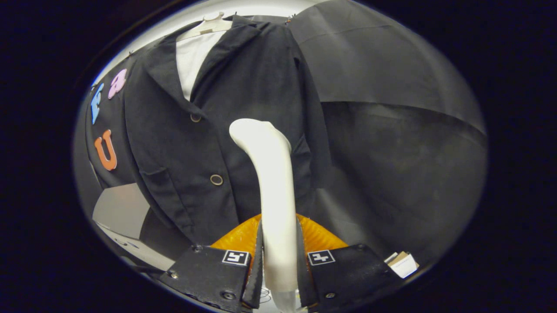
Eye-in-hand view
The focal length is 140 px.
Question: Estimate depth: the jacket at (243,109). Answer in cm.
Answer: 18.7 cm

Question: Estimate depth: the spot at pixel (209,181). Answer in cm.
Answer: 19.6 cm

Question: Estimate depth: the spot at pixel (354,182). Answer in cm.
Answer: 53.4 cm

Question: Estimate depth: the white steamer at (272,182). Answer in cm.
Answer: 12.9 cm

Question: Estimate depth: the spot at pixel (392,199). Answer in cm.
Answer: 38.8 cm

